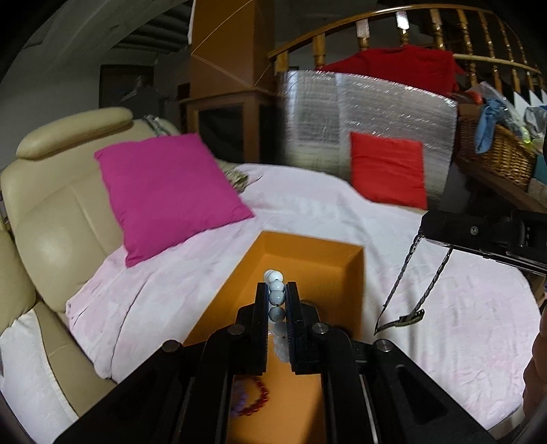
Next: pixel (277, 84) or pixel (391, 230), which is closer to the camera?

pixel (391, 230)

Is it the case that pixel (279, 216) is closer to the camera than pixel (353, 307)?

no

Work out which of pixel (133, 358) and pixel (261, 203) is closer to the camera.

pixel (133, 358)

